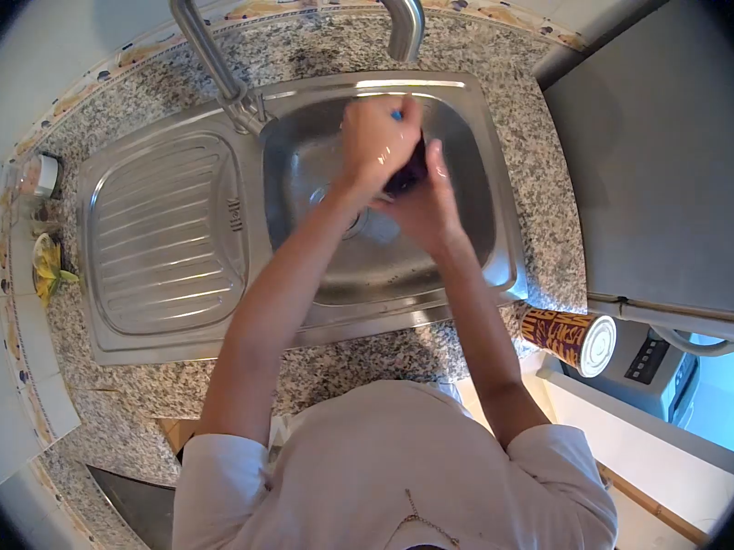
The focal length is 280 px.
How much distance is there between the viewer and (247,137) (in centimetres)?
38.4

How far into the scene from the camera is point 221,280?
0.41m

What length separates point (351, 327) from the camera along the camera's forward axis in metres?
0.42

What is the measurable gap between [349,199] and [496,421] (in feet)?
1.00

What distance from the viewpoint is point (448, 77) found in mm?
414

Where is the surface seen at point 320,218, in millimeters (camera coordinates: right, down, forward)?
(-44, -53, 260)

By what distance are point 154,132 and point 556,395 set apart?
193.7cm

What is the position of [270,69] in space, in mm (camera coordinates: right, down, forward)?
(-170, -363, 378)

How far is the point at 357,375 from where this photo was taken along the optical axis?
417 mm

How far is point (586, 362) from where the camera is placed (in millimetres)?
277

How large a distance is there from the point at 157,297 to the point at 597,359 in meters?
0.70

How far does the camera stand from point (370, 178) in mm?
262

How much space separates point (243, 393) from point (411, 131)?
290 mm

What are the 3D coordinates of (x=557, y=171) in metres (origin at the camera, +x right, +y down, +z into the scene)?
(0.391, -0.210, 0.448)

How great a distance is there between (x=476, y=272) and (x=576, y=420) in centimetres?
150.4

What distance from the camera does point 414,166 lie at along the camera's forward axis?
0.30m

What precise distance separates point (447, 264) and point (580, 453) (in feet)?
0.89

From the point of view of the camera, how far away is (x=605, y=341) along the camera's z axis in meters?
0.28
